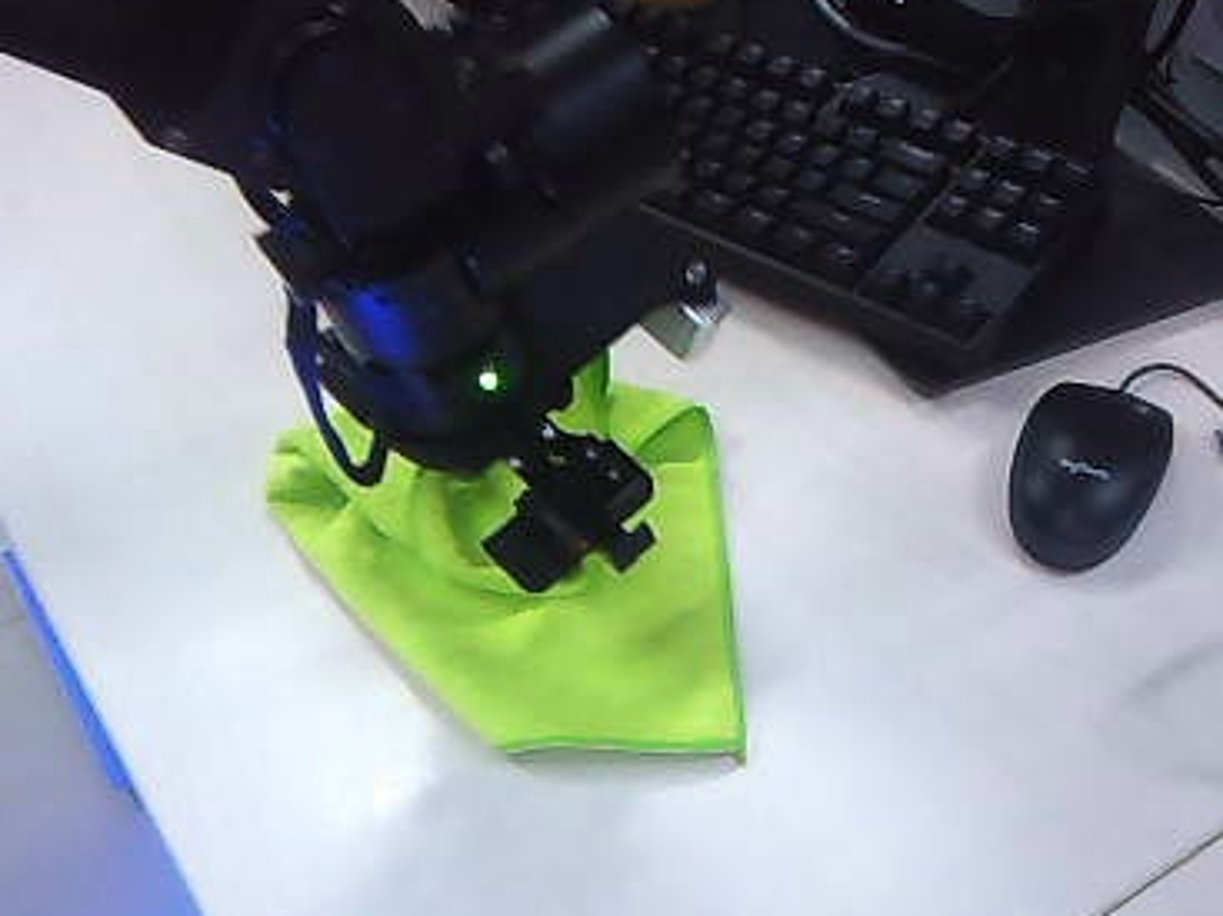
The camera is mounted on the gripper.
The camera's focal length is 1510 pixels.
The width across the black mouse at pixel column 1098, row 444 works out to 2.3 in.
